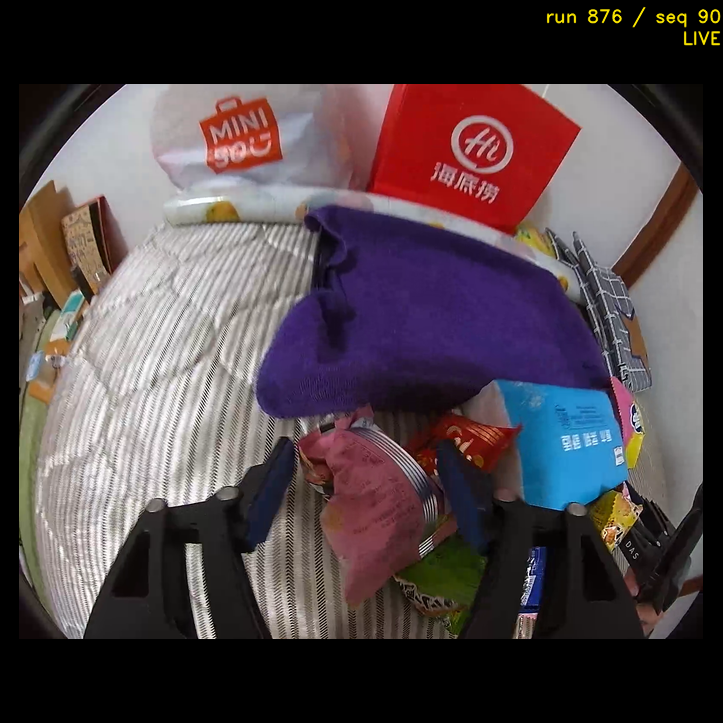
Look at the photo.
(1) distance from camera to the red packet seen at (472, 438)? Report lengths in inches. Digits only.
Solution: 4.8
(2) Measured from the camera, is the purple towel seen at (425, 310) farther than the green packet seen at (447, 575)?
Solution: Yep.
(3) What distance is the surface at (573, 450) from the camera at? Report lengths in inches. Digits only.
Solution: 4.6
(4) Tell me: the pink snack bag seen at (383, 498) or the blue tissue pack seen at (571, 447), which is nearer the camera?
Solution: pink snack bag
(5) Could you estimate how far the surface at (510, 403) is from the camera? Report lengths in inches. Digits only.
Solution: 5.0
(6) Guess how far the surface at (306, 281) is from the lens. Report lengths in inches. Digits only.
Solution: 8.6
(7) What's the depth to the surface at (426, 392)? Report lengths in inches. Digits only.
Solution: 5.9
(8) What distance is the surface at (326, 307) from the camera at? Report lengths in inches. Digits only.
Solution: 6.5
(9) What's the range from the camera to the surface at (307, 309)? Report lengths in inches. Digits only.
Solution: 5.8
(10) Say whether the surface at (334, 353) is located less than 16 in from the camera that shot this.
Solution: Yep.
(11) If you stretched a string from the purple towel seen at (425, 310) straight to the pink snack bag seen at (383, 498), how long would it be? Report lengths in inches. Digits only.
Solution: 6.9
